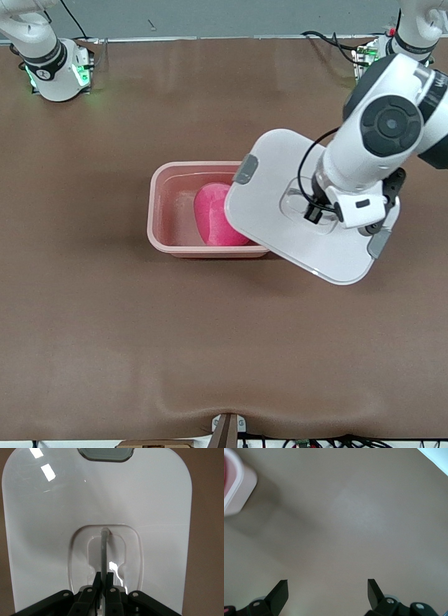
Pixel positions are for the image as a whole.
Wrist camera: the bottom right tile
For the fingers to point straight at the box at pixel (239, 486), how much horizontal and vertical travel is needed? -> left 27.7 centimeters, then up 16.8 centimeters
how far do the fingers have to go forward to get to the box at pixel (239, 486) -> approximately 26.1 centimeters
